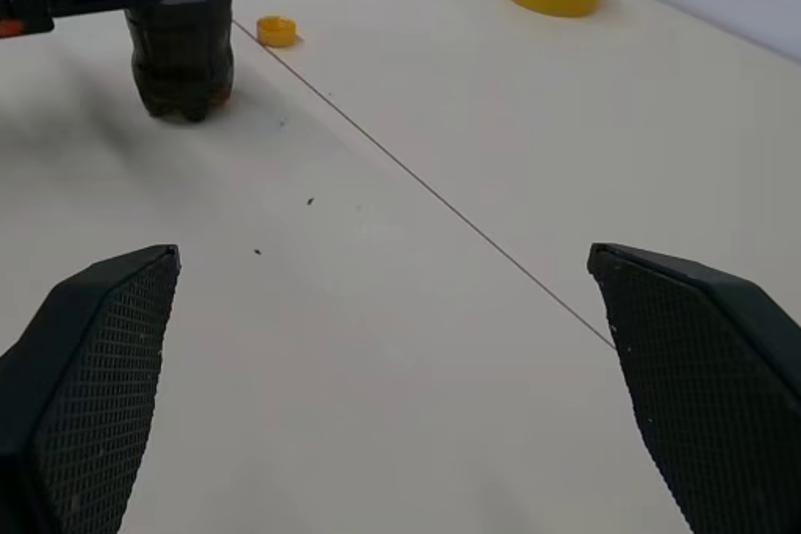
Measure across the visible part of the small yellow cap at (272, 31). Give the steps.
True size ≈ 2.9 cm
Endpoints: (257, 31), (296, 31)
Size in pixels = 296 - 257 = 39 px
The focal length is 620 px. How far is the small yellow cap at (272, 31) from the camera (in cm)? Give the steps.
Distance from the camera = focal length · true size / size in pixels = 620 · 2.9 / 39 = 46.1 cm
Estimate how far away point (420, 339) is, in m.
0.277
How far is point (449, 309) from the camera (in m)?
0.290
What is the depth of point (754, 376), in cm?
6.6
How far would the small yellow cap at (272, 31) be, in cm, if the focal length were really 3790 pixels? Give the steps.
Distance from the camera = focal length · true size / size in pixels = 3790 · 2.9 / 39 = 281.8 cm
